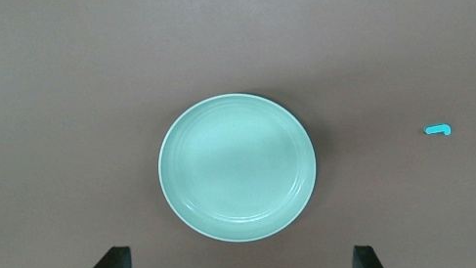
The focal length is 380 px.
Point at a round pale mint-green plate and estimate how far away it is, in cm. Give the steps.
Pixel: (237, 165)
Opposite edges: (158, 167), (316, 167)
Apparent size = 316 - 158 = 158 px
Physical size ≈ 19.9 cm
Depth = focal length × physical size / apparent size = 380 × 19.9 / 158 = 47.9 cm
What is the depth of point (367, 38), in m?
0.472
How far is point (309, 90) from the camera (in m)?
0.484
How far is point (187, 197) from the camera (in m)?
0.499
